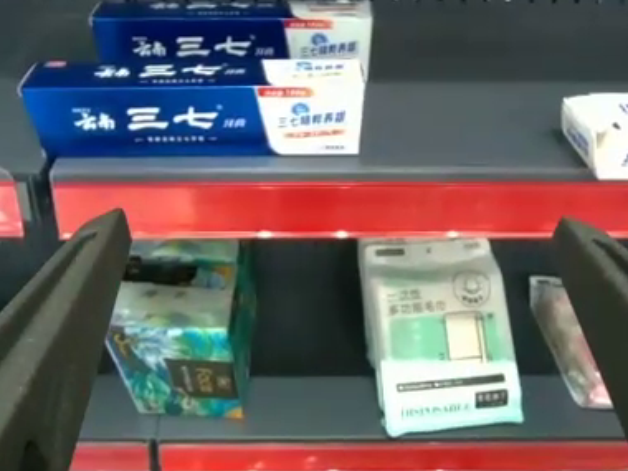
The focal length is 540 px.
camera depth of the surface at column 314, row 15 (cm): 44
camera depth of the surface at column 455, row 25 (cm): 58
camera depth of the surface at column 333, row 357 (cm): 75
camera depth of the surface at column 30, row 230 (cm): 38
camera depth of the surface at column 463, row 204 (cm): 38
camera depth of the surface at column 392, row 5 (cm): 59
